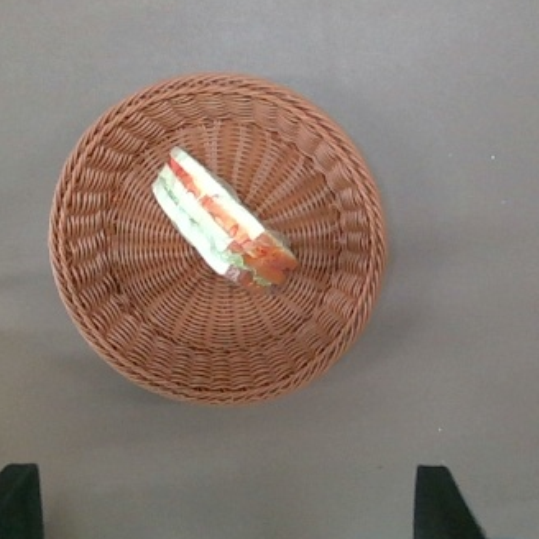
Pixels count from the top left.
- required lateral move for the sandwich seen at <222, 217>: Left.
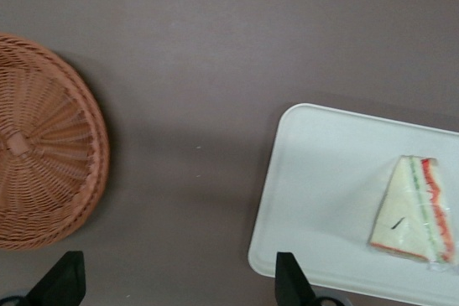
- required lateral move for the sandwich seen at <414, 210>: Right.
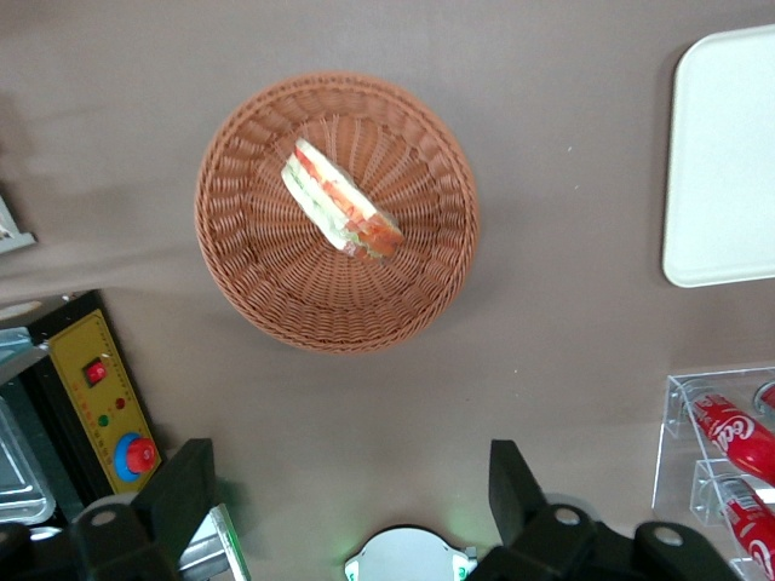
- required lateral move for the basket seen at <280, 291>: Left.
